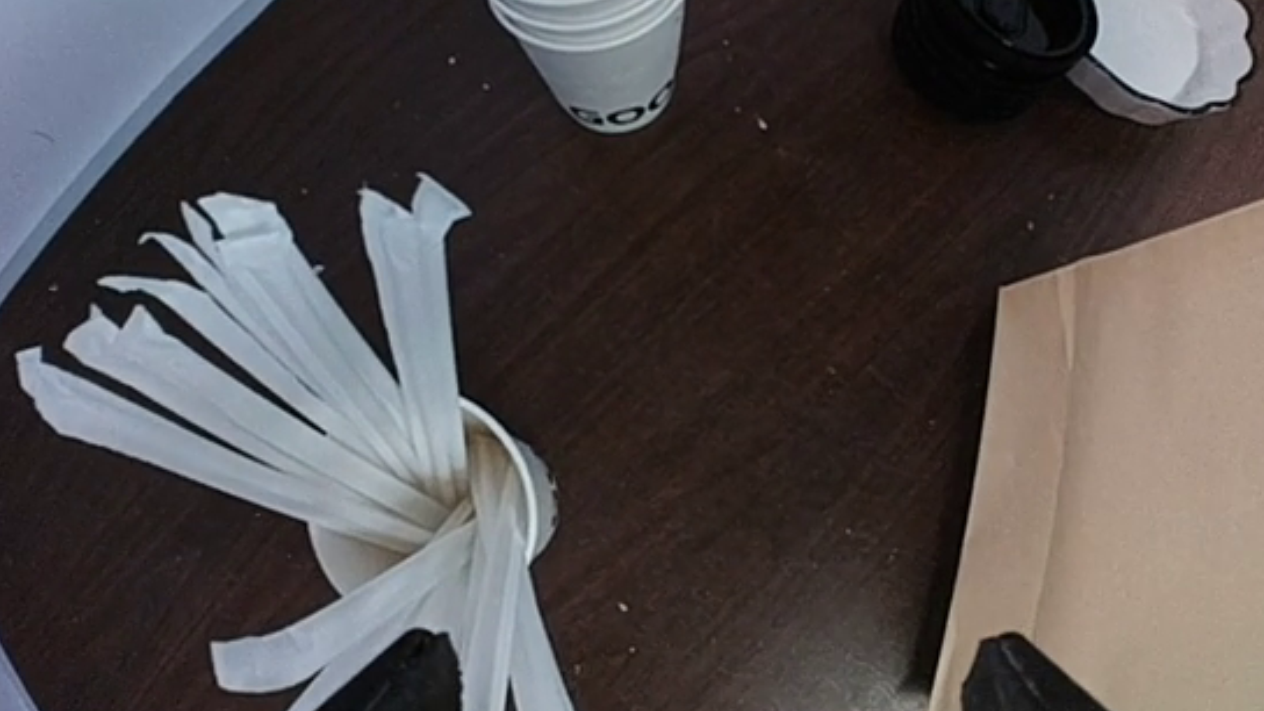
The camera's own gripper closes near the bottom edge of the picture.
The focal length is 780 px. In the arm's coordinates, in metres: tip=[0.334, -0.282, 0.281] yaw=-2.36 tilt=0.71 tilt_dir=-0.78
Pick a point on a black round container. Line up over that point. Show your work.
Black round container: pixel (997, 15)
Where the gripper would land: (718, 549)
Gap right in the picture ≈ 0.133 m
Gap up in the picture ≈ 0.242 m
Picture right, in the arm's axes = (cos(yaw), sin(yaw)) = (cos(-2.36), sin(-2.36)) = (-0.710, -0.704)
Picture up, in the arm's axes = (-sin(yaw), cos(yaw)) = (0.704, -0.710)
Move = gap right × picture right + gap up × picture up = 0.133 × (-0.710, -0.704) + 0.242 × (0.704, -0.710) = (0.076, -0.265) m
Target = tip + move = (0.334, -0.282) + (0.076, -0.265) = (0.410, -0.547) m
Distance to move = √(0.076² + (-0.265)²) = 0.276 m
Lined up before moving (within 0.02 m)? 0.276 ≥ 0.02, so no
